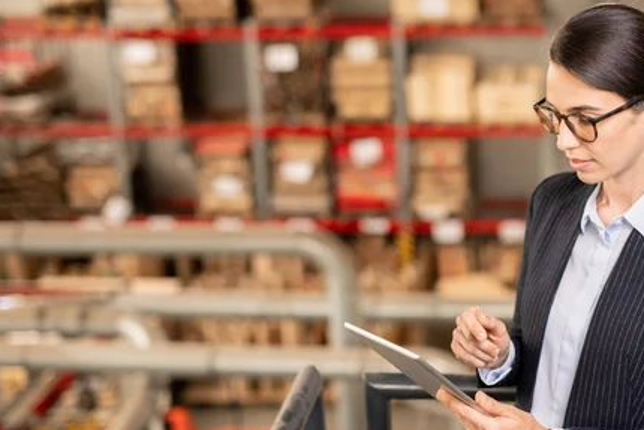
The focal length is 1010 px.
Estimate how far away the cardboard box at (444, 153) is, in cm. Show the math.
Opposite edges: (414, 153), (467, 153)
Physical span ~ 35.6 cm
Span in the image = 467 - 414 = 53 px
Depth = focal length * physical span / span in the image = 1010 * 35.6 / 53 = 678.4 cm
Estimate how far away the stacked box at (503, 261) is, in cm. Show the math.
Opposite edges: (511, 244), (511, 288)
Physical span ~ 30.5 cm
Span in the image = 288 - 244 = 44 px
Depth = focal length * physical span / span in the image = 1010 * 30.5 / 44 = 700.1 cm
